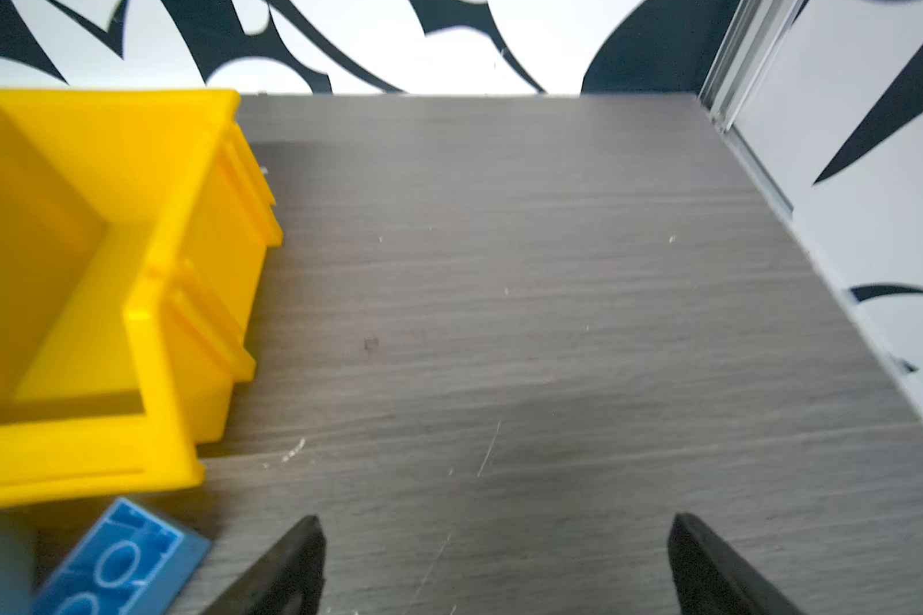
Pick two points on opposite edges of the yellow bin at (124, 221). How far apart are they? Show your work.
True span ~ 18.5 cm
Edges: (127, 92), (127, 492)
Span in pixels = 492 - 92 = 400 px
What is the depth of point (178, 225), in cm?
15.0
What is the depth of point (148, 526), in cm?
14.7
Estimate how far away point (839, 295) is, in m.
0.27
